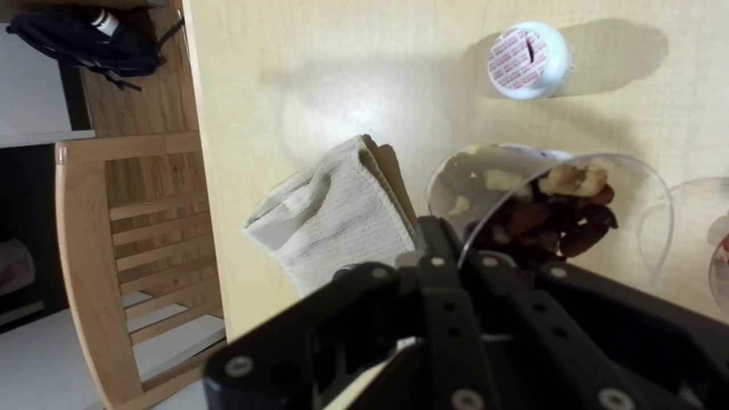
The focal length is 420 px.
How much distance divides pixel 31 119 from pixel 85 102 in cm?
27.3

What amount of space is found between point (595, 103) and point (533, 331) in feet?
0.942

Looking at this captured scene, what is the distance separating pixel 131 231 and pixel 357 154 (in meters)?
0.500

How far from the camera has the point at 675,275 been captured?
1.038ft

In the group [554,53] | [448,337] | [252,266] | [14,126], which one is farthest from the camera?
[14,126]

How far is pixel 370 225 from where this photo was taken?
43.2 cm

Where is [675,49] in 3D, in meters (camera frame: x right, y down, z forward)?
(0.211, -0.107, 0.287)

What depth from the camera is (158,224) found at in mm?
748

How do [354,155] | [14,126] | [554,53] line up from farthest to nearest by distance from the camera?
[14,126], [354,155], [554,53]

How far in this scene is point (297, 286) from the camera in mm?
522

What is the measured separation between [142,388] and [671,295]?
0.801 metres

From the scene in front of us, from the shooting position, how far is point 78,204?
2.072 ft

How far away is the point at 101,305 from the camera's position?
693mm

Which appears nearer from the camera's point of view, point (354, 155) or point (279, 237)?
point (354, 155)

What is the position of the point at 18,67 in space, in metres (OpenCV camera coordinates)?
(-1.650, -0.654, 1.979)

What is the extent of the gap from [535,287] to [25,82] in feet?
8.567

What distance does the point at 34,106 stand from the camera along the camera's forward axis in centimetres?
205.8

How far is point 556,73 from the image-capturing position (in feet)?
0.880

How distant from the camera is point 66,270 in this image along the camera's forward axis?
0.645 metres

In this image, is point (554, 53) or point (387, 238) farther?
point (387, 238)

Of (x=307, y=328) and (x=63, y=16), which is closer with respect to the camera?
(x=307, y=328)

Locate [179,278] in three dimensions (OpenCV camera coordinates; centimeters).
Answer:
(-36.8, 14.3, 81.9)

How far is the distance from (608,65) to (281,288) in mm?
444
